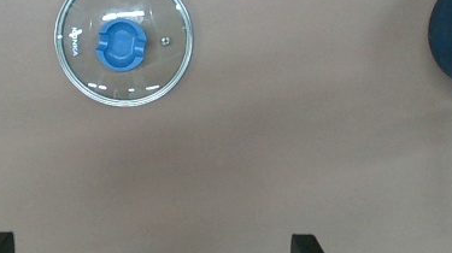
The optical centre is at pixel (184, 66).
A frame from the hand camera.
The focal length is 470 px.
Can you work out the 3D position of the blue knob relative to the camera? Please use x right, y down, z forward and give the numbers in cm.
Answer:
(-7.2, -2.0, 53.4)
